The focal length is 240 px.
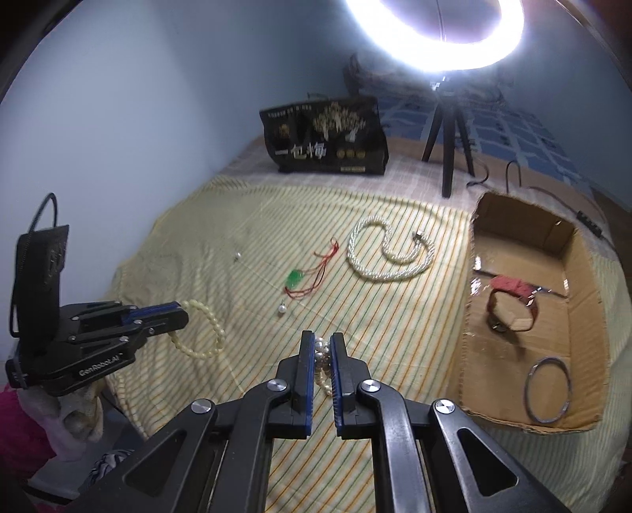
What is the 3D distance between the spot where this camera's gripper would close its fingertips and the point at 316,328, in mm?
127

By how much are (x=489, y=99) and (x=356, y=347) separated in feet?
3.783

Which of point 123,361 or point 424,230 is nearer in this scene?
point 123,361

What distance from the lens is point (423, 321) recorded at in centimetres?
23.1

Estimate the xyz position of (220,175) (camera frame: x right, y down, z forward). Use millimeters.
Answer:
(-251, -253, 556)

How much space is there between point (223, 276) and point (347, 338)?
0.199 metres

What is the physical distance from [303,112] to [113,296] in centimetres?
52.1

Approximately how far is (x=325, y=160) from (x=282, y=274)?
0.838 feet

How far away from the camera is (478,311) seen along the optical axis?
216 mm

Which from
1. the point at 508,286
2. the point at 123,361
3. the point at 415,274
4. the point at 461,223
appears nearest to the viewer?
the point at 123,361

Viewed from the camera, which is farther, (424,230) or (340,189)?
(340,189)

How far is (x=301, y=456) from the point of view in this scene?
0.574ft

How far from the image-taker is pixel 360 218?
13.55 inches

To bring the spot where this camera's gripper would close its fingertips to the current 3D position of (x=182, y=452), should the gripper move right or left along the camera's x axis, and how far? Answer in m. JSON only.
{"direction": "left", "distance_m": 0.038}

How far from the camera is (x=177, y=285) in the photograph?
1.118 ft

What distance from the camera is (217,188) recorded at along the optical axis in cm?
50.0

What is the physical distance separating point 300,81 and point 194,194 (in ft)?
1.949

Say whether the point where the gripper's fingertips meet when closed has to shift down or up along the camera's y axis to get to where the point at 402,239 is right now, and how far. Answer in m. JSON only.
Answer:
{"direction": "up", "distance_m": 0.082}

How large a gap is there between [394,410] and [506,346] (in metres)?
0.206

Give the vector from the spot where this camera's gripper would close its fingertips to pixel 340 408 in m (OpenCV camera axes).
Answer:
(0.007, 0.009, -0.057)

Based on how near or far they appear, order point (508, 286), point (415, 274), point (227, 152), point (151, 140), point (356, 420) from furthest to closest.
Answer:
1. point (227, 152)
2. point (151, 140)
3. point (415, 274)
4. point (508, 286)
5. point (356, 420)

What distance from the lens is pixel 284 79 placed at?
2.060ft

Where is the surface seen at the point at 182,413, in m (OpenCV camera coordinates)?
(-0.043, 0.045, 0.060)

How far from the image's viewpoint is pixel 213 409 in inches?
2.56

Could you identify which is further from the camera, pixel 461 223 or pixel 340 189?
pixel 340 189

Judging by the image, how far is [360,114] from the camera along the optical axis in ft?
1.132

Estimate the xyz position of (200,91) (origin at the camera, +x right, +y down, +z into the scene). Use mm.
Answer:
(-295, -459, 428)
